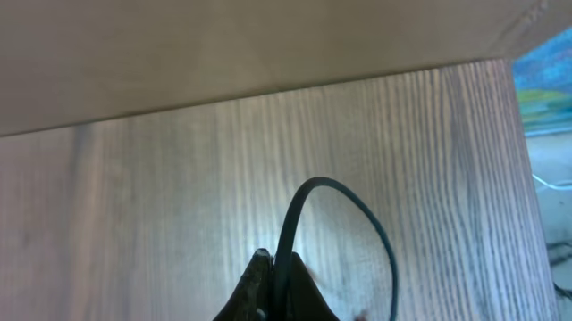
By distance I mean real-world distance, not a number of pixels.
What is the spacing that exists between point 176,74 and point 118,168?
0.14m

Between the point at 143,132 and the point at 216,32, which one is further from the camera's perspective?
the point at 143,132

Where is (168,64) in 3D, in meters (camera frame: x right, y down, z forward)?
(-0.078, -0.064, 0.196)

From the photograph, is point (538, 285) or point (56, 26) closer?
point (56, 26)

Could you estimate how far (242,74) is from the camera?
8.80 inches

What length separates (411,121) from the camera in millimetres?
248

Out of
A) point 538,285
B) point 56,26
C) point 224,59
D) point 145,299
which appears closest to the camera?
point 56,26

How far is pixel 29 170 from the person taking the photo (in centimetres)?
31.4

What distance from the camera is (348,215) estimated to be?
0.25 meters

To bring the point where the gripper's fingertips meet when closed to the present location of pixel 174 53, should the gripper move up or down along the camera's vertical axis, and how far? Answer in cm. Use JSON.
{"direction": "up", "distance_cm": 10.2}

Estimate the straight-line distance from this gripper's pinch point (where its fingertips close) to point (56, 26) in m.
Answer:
0.16

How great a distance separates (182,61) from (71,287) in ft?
0.87

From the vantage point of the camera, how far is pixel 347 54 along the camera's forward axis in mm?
206

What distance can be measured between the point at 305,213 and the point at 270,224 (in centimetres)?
3.3

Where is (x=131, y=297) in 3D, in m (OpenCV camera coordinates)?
(-0.147, 0.135, 0.279)

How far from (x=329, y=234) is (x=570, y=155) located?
94.7cm

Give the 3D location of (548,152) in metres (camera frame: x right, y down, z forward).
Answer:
(0.751, -0.020, 0.815)

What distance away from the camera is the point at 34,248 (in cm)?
30.4

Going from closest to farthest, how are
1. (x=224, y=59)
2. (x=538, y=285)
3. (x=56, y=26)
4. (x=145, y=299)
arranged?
1. (x=56, y=26)
2. (x=224, y=59)
3. (x=538, y=285)
4. (x=145, y=299)

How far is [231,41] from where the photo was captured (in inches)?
6.88

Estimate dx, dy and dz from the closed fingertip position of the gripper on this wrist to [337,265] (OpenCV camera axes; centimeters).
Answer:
(4.6, 5.6, 15.3)

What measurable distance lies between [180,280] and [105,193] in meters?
0.12

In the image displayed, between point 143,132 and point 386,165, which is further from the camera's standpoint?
point 143,132

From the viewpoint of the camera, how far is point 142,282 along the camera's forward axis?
0.914 feet

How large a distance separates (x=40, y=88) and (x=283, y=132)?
0.624 ft

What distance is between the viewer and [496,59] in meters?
0.24

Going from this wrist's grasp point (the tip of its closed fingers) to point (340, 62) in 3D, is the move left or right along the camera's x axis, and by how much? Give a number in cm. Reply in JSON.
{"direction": "right", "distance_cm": 4.3}
